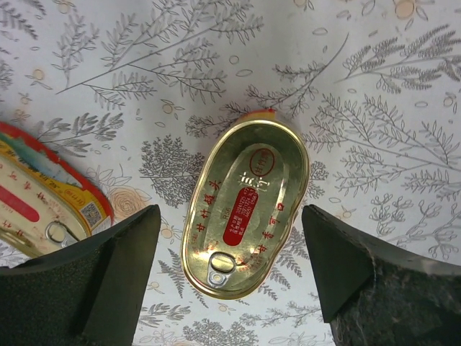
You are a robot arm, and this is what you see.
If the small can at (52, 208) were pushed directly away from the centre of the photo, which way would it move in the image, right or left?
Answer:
Left
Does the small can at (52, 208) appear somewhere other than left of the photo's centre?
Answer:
No
